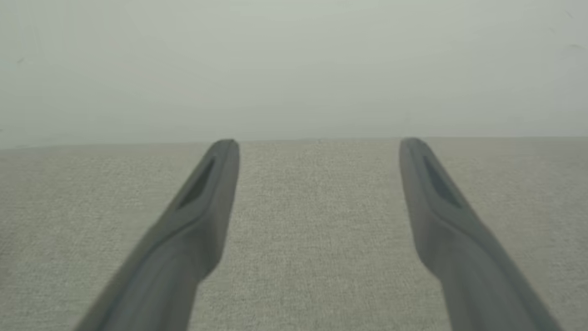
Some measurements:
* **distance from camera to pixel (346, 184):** 0.388 m
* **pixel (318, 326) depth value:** 0.258 m
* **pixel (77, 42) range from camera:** 0.591 m
